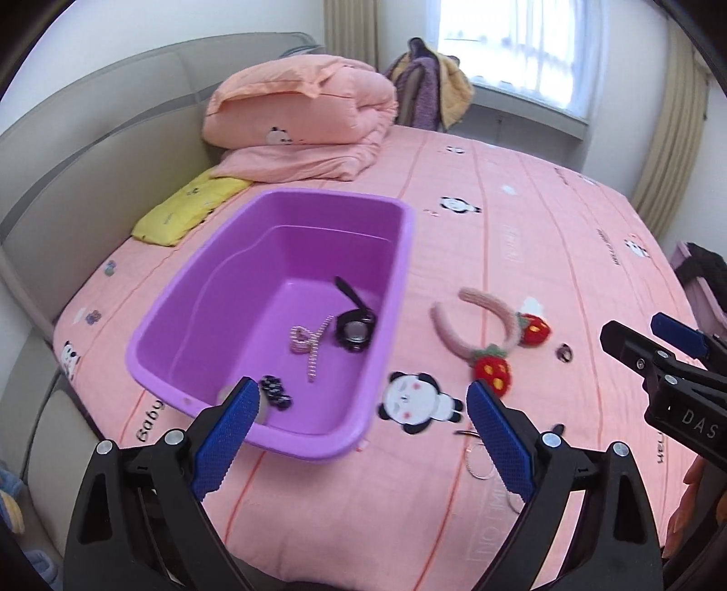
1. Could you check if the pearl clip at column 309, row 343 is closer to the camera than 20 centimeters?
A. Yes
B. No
B
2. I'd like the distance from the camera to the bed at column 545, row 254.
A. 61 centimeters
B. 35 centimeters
A
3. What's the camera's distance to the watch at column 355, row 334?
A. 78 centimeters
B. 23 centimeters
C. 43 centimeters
C
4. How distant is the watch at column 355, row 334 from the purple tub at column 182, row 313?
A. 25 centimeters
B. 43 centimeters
A
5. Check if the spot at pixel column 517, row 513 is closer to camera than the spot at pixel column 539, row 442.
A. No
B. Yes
A
